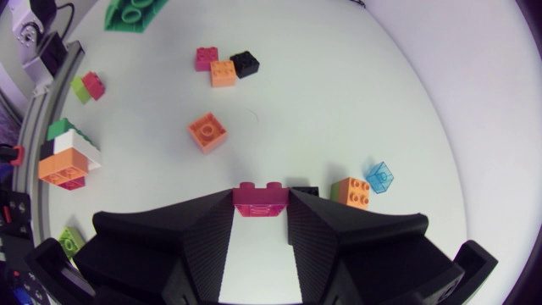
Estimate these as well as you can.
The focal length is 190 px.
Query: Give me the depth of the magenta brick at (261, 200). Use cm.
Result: ~10.1 centimeters
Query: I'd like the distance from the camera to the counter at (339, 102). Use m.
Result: ~0.288 meters
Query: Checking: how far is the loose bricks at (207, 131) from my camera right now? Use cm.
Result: ~20.4 centimeters
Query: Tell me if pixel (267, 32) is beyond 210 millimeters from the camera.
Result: yes
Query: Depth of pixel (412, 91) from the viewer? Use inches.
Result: ~15.3 inches
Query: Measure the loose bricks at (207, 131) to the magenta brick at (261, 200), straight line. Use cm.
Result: ~12.6 centimeters
